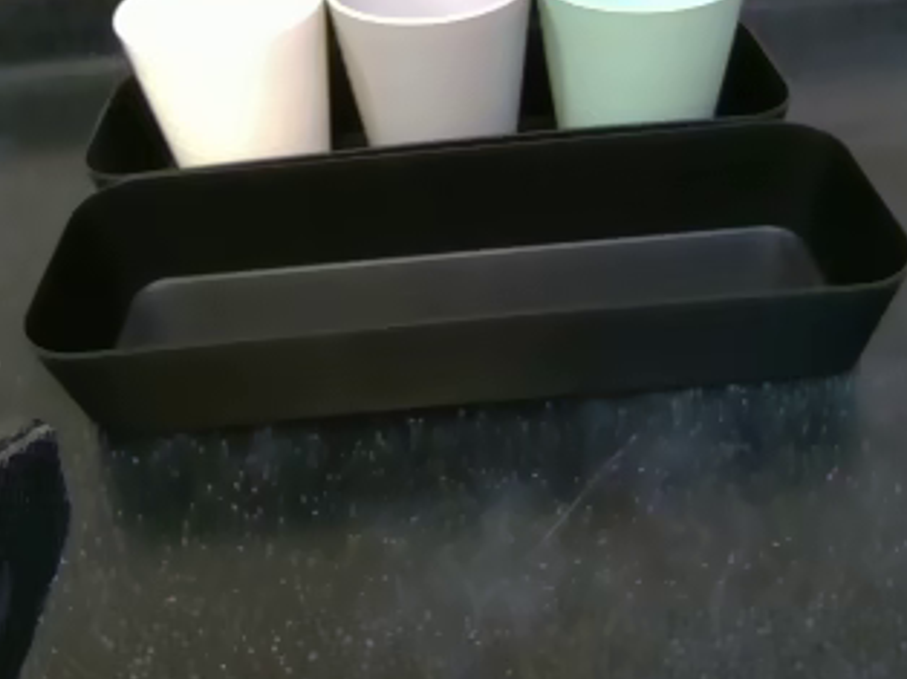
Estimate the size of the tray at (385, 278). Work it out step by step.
Actual span ≈ 26.9 cm
Edges: (31, 312), (903, 236)
Span in the image = √((903 − 31)² + (312 − 236)²) = 875 px
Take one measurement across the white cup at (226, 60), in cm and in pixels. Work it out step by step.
Actual span ≈ 6.6 cm
Edges: (138, 70), (325, 49)
Span in the image = √((325 − 138)² + (70 − 49)²) = 188 px
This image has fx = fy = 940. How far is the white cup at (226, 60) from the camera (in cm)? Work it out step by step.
Depth = focal length × actual span / span in the image = 940 × 6.6 / 188 = 33.0 cm
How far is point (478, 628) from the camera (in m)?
0.235
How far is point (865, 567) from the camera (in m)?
0.240
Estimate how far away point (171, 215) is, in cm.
33.6
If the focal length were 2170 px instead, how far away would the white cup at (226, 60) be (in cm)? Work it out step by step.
Depth = focal length × actual span / span in the image = 2170 × 6.6 / 188 = 76.2 cm
